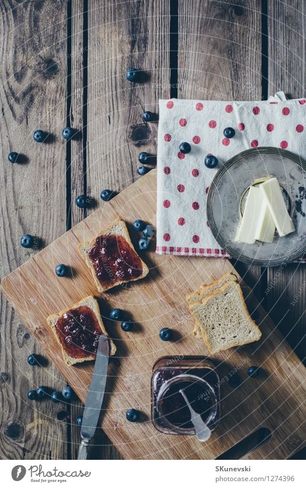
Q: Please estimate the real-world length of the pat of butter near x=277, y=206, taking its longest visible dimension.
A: 0.077 meters
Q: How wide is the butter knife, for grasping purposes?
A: 0.022 meters
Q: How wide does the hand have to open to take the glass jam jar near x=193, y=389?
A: 0.093 meters
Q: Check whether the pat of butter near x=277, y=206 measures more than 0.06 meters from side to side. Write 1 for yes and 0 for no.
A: 0
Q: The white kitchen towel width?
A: 0.286 meters
